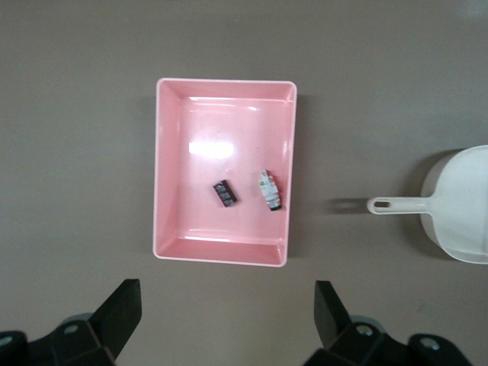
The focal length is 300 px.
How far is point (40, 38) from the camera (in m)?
0.619
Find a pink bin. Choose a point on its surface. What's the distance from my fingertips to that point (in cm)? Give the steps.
Where the fingertips would meet: pixel (227, 298), depth ≈ 16.4 cm
Pink bin: pixel (223, 130), depth ≈ 60.9 cm
Ahead = object depth - fingertip depth = 60.9 - 16.4 = 44.5 cm
Right of the fingertips ≈ -3.8 cm
Down from the fingertips ≈ -17.8 cm
Distance = sqrt(ahead^2 + right^2 + down^2) = sqrt(44.5^2 + (-3.8)^2 + (-17.8)^2) = 48.1 cm
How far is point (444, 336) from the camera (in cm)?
61.4
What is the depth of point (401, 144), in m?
0.590
